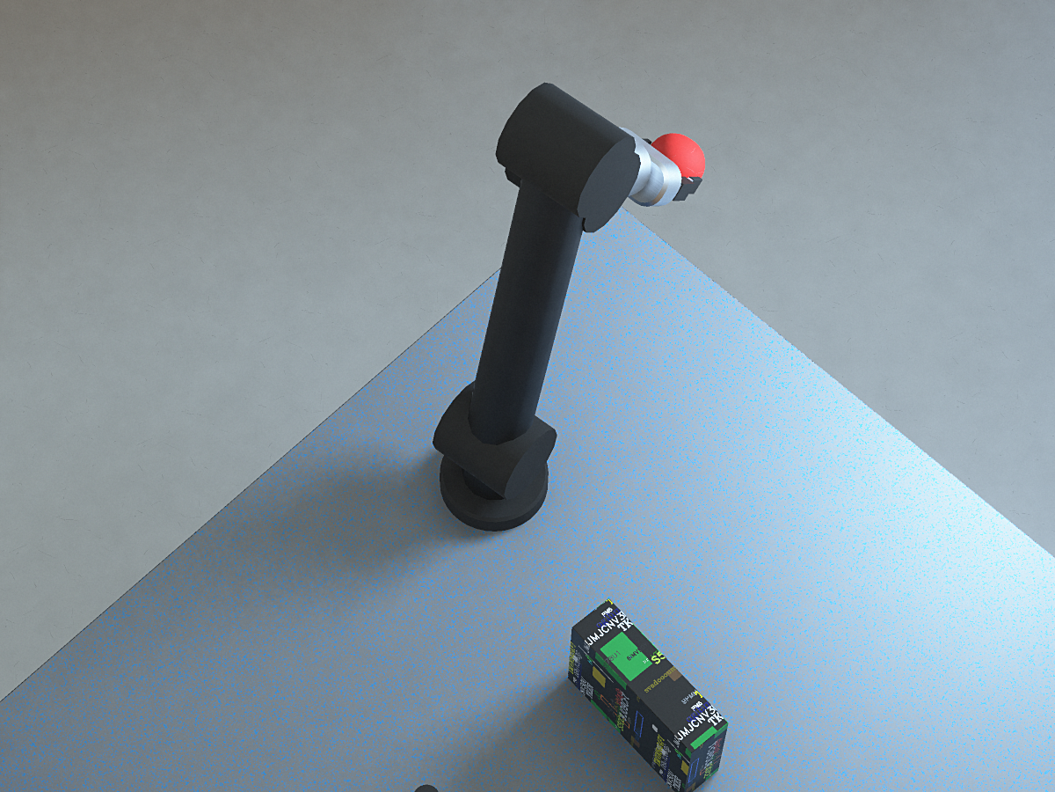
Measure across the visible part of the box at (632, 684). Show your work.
Physical size ≈ 25.7 cm
Opposite edges: (576, 624), (715, 772)
Apparent size = √((715 - 576)² + (772 - 624)²) = 203 px
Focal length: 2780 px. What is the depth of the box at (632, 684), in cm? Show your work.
Depth = focal length · physical size / apparent size = 2780 · 25.7 / 203 = 352.0 cm
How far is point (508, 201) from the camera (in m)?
4.946
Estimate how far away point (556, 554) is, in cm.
359.6
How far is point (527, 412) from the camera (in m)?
3.443
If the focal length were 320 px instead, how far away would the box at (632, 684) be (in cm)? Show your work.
Depth = focal length · physical size / apparent size = 320 · 25.7 / 203 = 40.5 cm
